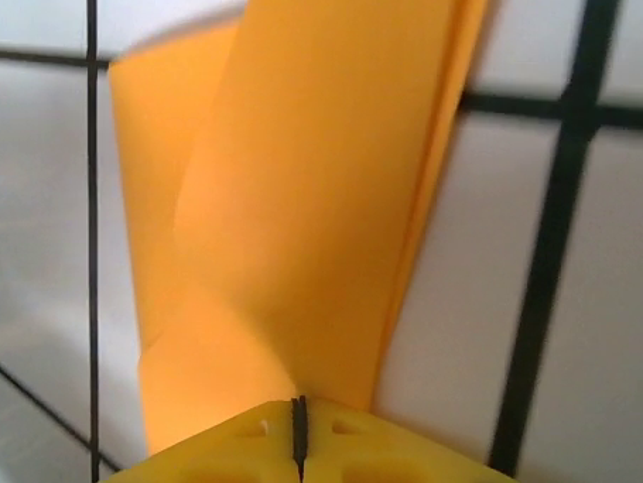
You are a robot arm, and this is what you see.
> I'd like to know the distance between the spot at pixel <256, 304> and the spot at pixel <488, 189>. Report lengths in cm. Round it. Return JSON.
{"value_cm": 4}
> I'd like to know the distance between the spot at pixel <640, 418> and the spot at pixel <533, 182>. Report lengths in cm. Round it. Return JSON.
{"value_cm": 3}
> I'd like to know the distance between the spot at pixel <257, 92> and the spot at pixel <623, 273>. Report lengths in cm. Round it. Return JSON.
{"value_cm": 5}
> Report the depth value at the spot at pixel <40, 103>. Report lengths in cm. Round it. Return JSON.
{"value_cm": 13}
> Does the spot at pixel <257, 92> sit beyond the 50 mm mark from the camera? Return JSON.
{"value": true}
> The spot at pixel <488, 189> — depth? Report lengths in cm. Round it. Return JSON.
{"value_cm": 7}
